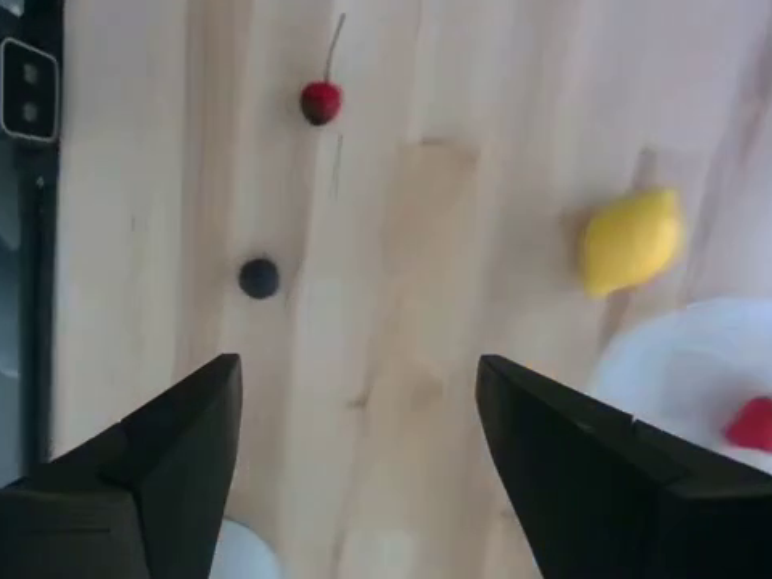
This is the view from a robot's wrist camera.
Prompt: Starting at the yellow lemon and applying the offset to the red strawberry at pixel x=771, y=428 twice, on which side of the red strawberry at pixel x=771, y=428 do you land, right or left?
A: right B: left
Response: A

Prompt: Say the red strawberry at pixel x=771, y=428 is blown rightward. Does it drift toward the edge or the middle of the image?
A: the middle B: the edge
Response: B

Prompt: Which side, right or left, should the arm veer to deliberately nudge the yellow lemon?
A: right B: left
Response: A

